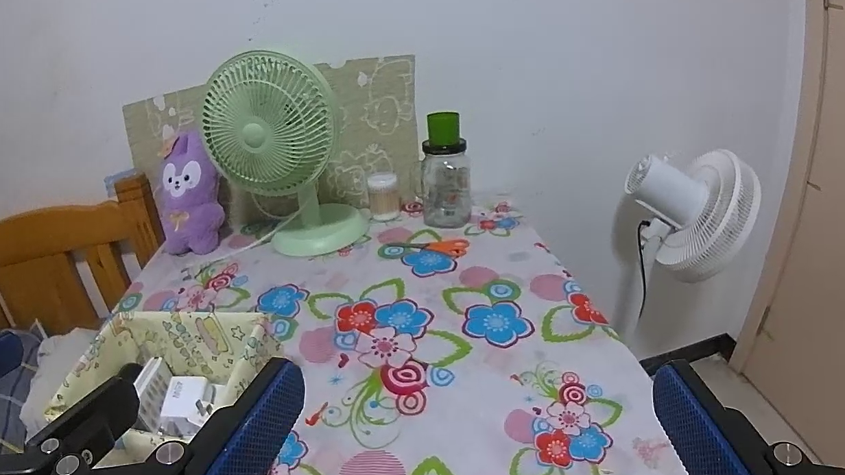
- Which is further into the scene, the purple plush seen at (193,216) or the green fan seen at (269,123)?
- The purple plush.
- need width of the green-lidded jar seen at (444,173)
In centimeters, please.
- About 7.8 centimeters.
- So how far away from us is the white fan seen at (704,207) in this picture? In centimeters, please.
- About 73.7 centimeters.
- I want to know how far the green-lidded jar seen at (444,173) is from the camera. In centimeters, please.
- About 66.4 centimeters.
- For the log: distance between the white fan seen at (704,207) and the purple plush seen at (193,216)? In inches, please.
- About 37.1 inches.
